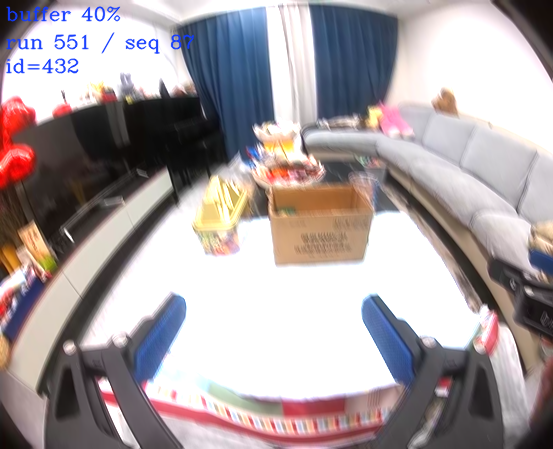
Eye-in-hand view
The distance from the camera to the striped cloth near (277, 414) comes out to 29.3 centimetres.
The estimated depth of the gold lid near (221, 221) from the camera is 53.3 centimetres.
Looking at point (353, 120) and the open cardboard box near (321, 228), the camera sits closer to the open cardboard box near (321, 228).
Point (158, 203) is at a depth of 156.8 centimetres.
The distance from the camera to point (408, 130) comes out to 186.1 centimetres.
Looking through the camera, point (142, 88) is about 144.2 centimetres away.
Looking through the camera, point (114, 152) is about 128.1 centimetres away.
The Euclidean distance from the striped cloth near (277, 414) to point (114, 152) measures 193.2 centimetres.
